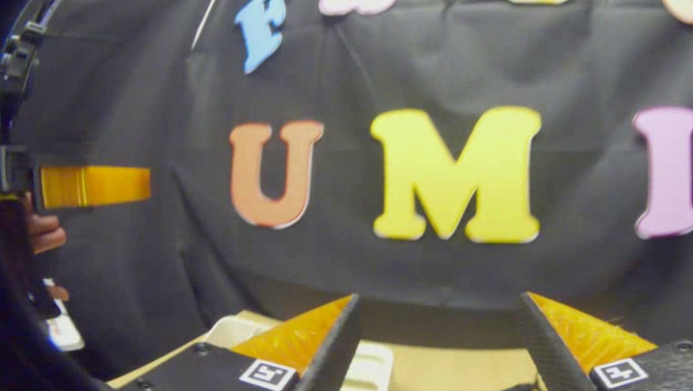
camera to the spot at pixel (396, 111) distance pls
That's 26.2 in.

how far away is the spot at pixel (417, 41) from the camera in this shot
It's about 24.7 in away.

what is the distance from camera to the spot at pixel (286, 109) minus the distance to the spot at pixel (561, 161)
by 10.2 in

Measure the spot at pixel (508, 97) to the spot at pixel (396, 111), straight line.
Best guess: 9.5 in.

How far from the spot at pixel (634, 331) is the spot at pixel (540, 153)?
That's roughly 22.3 in.

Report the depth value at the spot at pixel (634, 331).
The camera is 17.9 in from the spot at pixel (634, 331).

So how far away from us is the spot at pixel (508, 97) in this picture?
Approximately 21.7 in.

